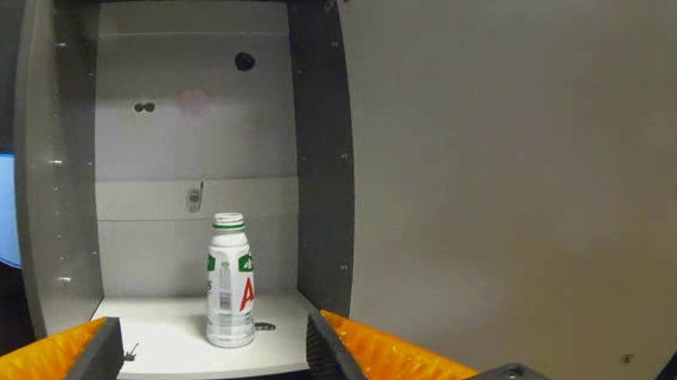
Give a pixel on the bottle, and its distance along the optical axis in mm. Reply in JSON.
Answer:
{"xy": [230, 282], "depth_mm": 411}

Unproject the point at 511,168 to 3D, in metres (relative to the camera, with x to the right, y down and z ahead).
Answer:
(0.114, -0.011, 0.229)

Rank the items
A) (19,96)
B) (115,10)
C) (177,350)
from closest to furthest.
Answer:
(19,96), (177,350), (115,10)

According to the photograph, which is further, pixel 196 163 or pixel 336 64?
pixel 196 163

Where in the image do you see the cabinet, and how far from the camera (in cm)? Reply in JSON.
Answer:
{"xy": [57, 124], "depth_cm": 33.2}

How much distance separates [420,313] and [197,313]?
13.95 inches

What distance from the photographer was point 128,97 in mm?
507

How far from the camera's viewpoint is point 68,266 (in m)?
0.357

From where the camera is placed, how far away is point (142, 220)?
0.533 metres

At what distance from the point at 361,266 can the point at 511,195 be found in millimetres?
216

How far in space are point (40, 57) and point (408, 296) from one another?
0.443 meters

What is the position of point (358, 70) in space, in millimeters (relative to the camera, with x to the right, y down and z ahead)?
(27, -140, 385)

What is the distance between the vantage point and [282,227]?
0.641m

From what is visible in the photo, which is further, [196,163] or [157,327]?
[196,163]

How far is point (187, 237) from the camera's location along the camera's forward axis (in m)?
0.569

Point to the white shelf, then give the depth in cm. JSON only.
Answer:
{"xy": [176, 342], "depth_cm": 41.2}

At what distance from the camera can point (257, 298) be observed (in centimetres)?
59.5

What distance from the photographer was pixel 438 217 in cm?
29.7

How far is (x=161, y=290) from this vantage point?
1.830ft

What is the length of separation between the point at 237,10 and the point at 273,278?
1.775 feet
